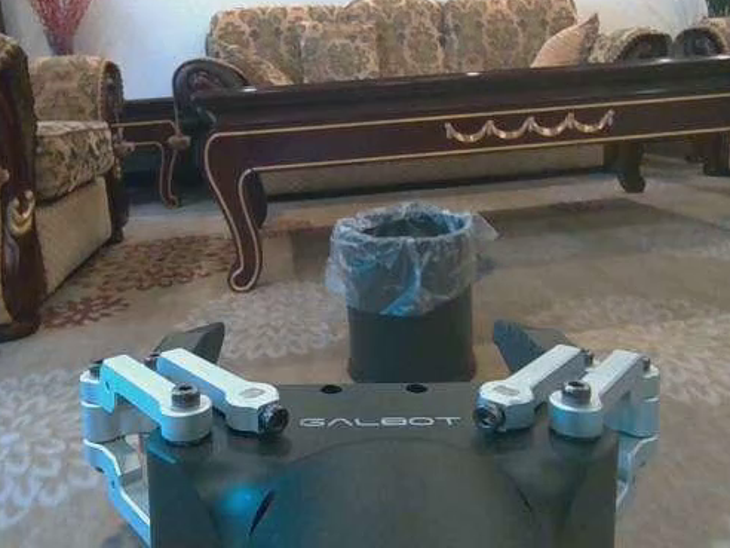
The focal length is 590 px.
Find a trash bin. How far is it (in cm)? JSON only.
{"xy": [405, 265], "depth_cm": 86.2}
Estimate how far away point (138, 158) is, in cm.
278.4
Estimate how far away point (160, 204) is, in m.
2.819
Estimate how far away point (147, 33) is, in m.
3.343
